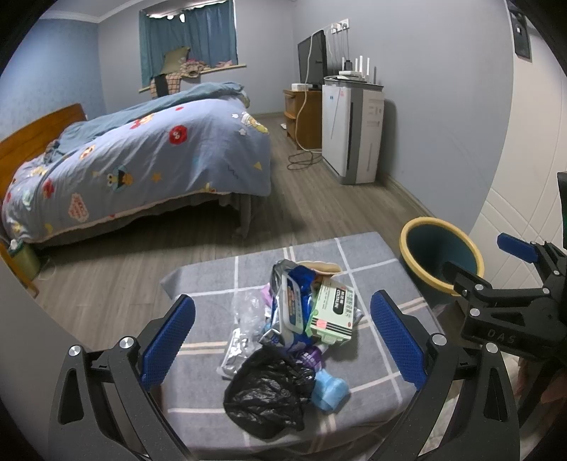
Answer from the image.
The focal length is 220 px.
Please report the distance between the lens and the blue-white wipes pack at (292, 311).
315 mm
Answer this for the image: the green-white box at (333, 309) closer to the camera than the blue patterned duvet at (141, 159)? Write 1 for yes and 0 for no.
1
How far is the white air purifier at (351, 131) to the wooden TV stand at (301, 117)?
658 mm
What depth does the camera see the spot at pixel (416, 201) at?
951 mm
